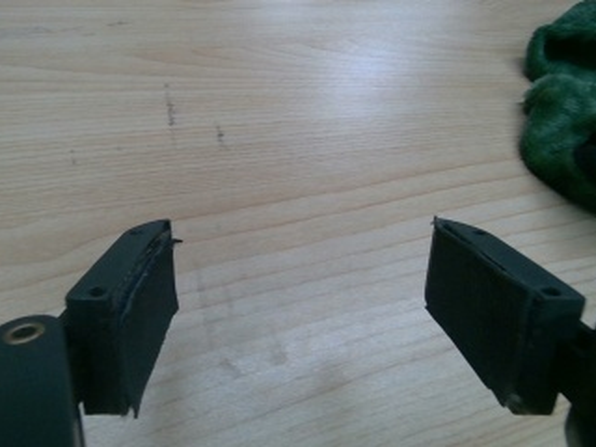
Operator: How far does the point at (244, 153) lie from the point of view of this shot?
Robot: 6.9 in.
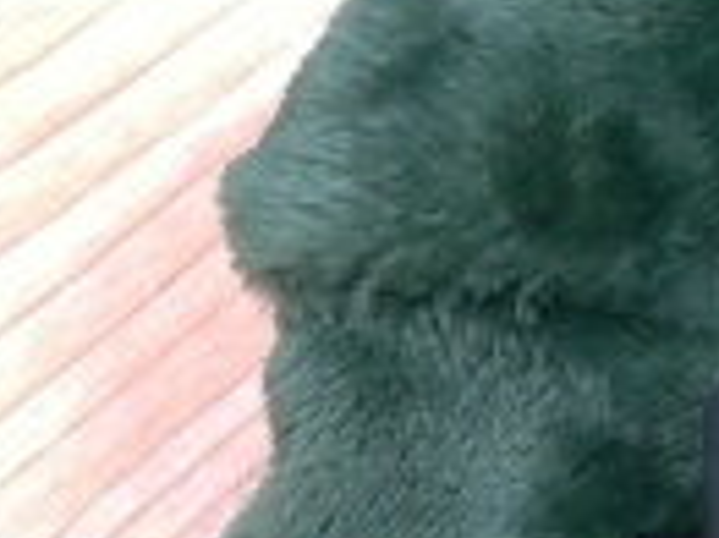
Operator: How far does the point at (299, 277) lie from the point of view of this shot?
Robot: 3.9 in.
